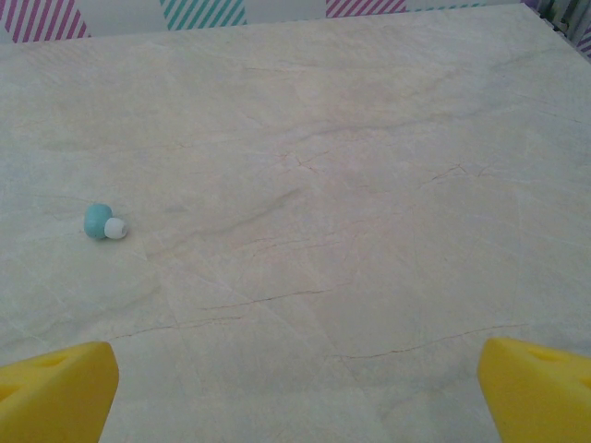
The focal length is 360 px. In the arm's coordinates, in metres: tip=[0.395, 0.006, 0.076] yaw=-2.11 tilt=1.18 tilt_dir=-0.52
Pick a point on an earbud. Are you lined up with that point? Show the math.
Earbud: pixel (102, 222)
Where the gripper would land if lowered vertically: (305, 420)
Error right in the picture ≈ -0.108 m
Error up in the picture ≈ 0.097 m
Picture right, in the arm's axes = (cos(yaw), sin(yaw)) = (cos(-2.11), sin(-2.11)) = (-0.513, -0.858)
Picture up, in the arm's axes = (-sin(yaw), cos(yaw)) = (0.858, -0.513)
Move = error right * picture right + error up * picture up = -0.108 * (-0.513, -0.858) + 0.097 * (0.858, -0.513) = (0.139, 0.043) m
New position = tip + move = (0.395, 0.006) + (0.139, 0.043) = (0.534, 0.049) m
Distance to move = sqrt(0.139^2 + 0.043^2) = 0.145 m
Lined up (within 0.02 m)? 0.145 >= 0.02, so no
